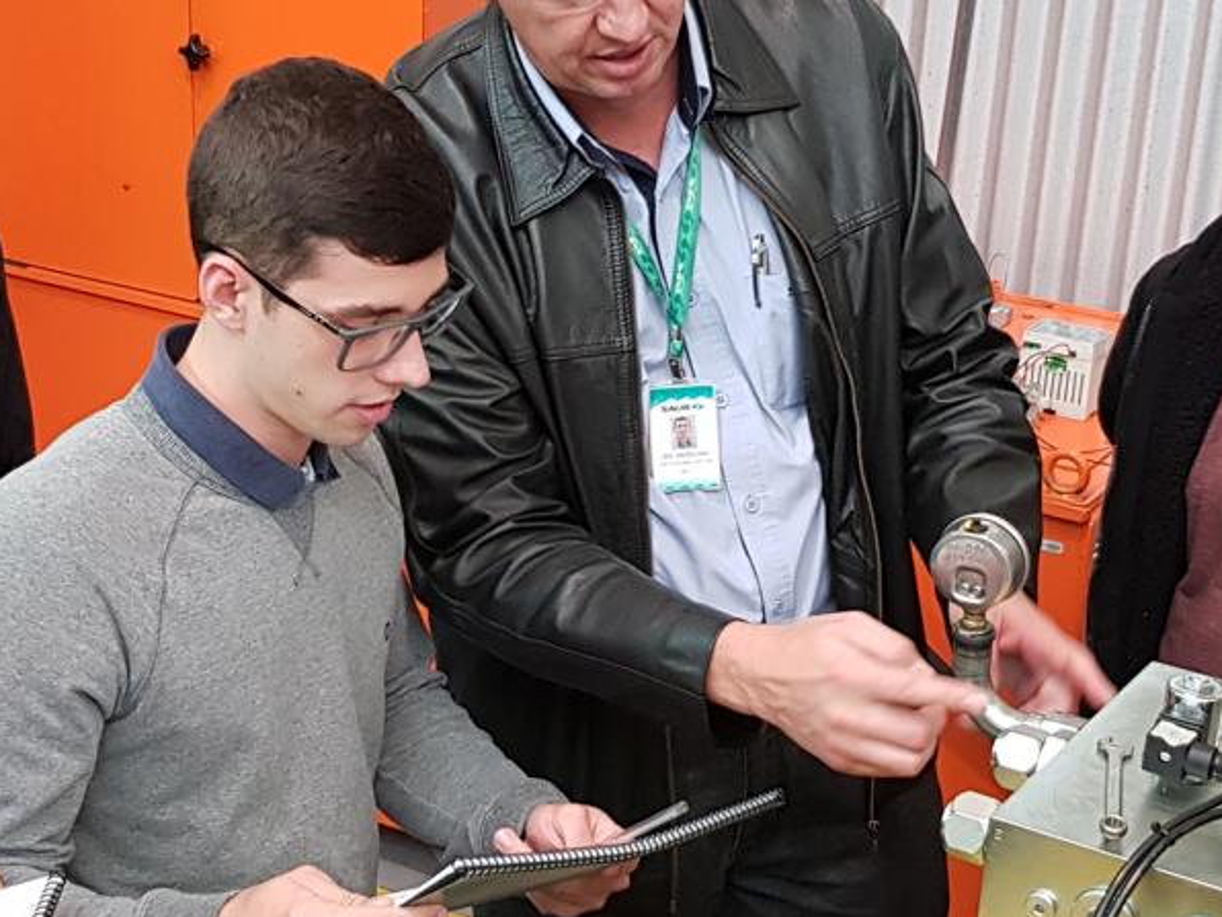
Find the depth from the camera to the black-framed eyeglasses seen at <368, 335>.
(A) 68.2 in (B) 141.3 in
A
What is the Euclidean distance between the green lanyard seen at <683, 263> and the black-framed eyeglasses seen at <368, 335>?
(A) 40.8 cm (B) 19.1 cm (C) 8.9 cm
A
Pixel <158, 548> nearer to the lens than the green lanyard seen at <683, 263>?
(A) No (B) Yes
B
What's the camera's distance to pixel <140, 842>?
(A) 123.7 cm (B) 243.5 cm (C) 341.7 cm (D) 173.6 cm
D
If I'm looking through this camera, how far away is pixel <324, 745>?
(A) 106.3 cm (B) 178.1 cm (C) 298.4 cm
B
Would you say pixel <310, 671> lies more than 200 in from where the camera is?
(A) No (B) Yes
A
